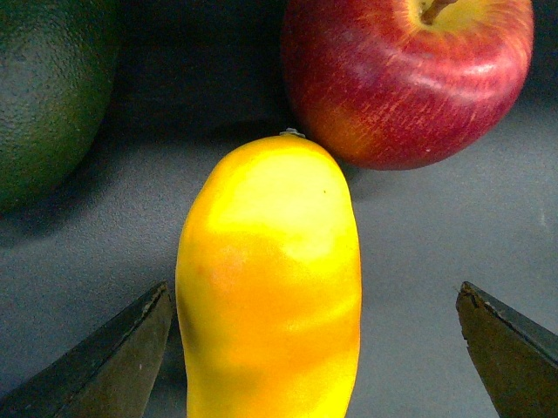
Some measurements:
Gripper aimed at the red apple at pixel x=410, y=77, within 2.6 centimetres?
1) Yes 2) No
2)

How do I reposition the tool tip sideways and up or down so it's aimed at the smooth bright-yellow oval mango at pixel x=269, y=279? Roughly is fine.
1 centimetre to the left; 1 centimetre up

